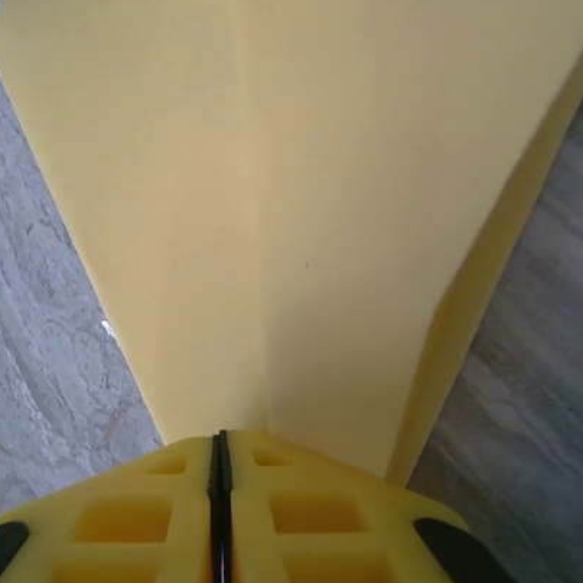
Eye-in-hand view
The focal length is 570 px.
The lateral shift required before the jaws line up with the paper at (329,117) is 0.014 m right.
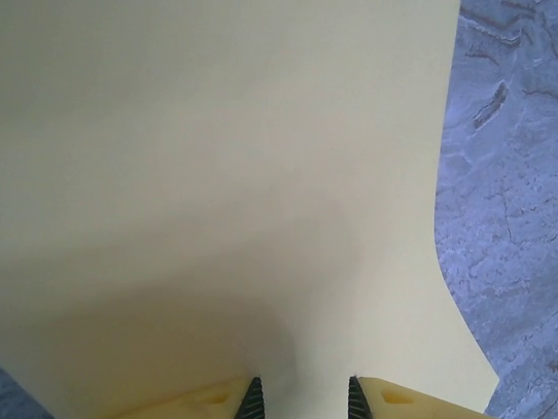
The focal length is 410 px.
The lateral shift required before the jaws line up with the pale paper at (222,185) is 0.018 m left.
